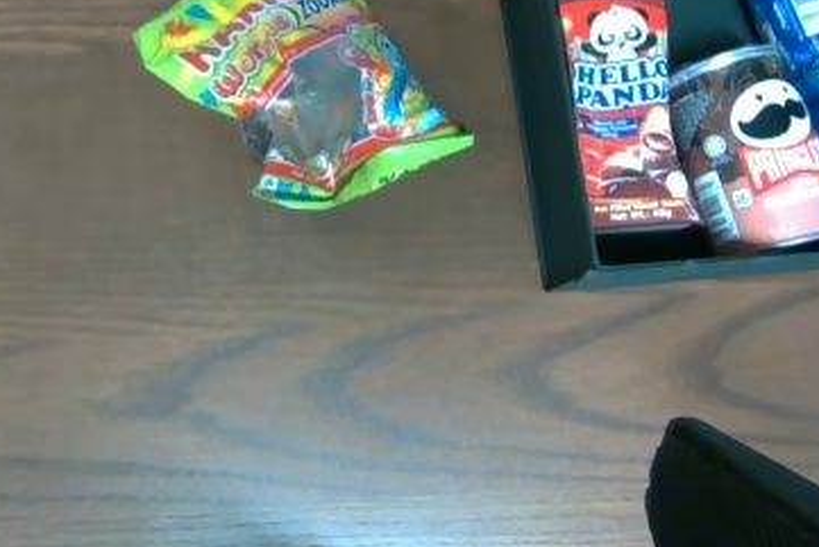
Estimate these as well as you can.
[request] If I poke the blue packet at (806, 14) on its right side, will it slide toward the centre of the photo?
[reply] Yes.
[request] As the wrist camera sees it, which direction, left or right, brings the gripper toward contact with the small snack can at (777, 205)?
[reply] Right.
